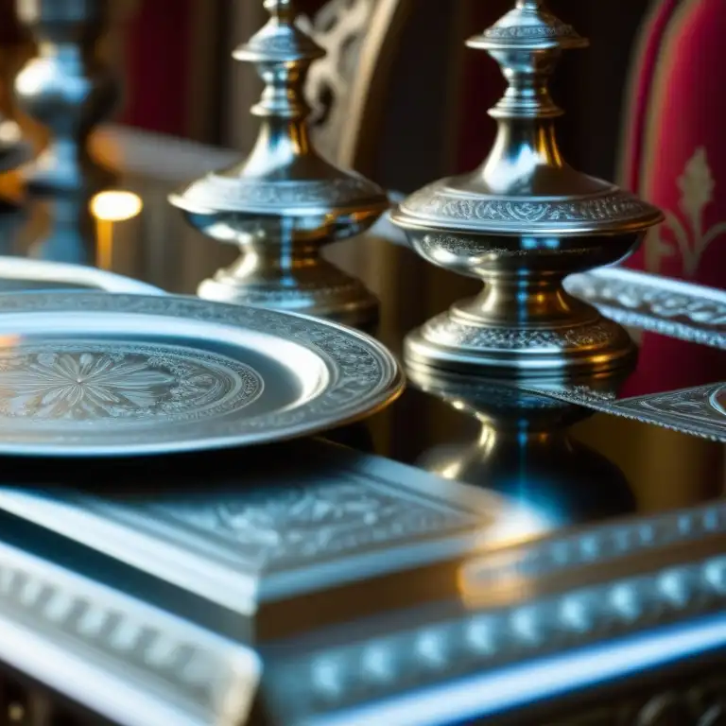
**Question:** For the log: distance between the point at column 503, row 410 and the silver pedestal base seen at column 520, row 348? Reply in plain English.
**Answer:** The Euclidean distance from the point at column 503, row 410 to the silver pedestal base seen at column 520, row 348 measures 6.1 cm.

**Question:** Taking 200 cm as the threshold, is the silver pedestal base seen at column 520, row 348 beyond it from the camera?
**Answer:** no

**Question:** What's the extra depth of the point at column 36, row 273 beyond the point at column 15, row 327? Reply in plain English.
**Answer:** The depth of the point at column 36, row 273 exceeds that of the point at column 15, row 327 by 23.3 cm.

